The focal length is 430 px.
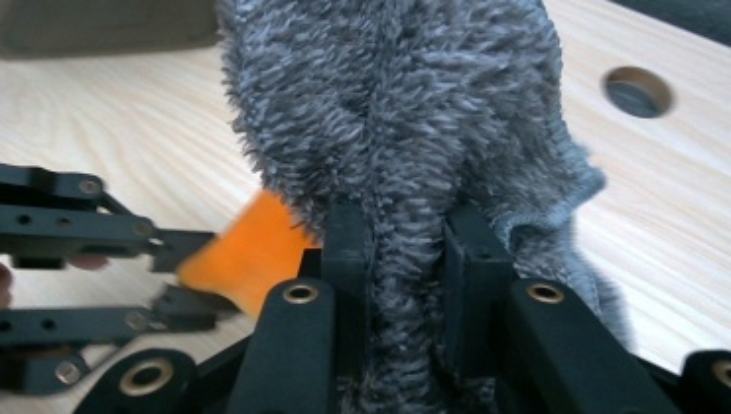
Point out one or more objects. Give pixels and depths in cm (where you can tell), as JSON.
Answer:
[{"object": "orange plush toy", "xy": [247, 247]}, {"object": "grey fuzzy cloth", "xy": [397, 87], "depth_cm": 8.6}]

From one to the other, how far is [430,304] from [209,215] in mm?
209

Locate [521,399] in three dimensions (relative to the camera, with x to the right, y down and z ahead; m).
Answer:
(0.024, 0.030, 0.067)

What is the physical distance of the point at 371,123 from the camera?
89mm

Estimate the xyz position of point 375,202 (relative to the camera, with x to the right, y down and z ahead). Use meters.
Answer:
(0.002, -0.001, 0.088)

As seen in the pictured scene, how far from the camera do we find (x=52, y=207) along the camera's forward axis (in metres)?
0.144

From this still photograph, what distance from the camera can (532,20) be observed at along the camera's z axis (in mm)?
83

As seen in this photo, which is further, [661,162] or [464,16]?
[661,162]

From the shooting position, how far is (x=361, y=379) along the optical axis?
8.4cm

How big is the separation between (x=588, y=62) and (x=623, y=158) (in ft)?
0.289

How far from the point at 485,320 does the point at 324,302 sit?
30 millimetres

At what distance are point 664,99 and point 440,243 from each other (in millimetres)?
313

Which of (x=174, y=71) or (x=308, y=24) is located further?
(x=174, y=71)

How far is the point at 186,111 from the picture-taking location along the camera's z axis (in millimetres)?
303

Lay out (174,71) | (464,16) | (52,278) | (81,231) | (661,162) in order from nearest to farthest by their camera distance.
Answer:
(464,16), (81,231), (52,278), (661,162), (174,71)

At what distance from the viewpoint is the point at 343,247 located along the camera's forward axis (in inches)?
3.04

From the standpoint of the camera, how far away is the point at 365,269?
0.074 metres

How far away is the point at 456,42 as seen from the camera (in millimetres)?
84
